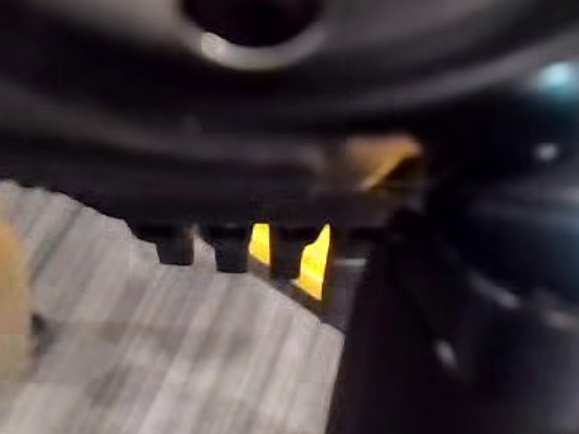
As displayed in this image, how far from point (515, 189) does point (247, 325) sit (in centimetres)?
67.6

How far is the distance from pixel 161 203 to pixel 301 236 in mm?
44

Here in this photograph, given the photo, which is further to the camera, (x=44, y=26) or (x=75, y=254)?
(x=75, y=254)

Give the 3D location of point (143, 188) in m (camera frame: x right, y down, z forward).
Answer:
(-0.021, -0.004, 0.064)

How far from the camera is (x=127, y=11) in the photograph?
0.04 m

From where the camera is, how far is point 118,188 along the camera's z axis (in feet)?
0.21

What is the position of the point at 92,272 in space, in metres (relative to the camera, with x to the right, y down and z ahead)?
(-0.266, 0.076, 0.594)

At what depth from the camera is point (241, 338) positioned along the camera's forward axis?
0.69 metres

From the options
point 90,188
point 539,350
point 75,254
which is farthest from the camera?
point 75,254

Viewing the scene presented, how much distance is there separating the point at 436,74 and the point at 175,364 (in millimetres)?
654

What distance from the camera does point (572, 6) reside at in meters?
0.04

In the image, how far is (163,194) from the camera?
67 millimetres

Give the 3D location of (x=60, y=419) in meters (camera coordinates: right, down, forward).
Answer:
(-0.303, 0.267, 0.552)

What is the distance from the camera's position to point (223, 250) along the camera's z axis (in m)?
0.14

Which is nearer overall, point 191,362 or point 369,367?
point 369,367

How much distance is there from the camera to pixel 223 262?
0.14 metres

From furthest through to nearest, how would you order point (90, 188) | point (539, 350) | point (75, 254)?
point (75, 254), point (90, 188), point (539, 350)

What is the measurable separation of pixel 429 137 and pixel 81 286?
0.62 metres

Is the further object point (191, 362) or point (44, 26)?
point (191, 362)

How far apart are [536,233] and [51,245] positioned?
24.57 inches

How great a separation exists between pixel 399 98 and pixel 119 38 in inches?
1.10

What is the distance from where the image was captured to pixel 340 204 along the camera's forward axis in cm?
7.0

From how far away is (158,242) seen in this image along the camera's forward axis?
0.13 meters
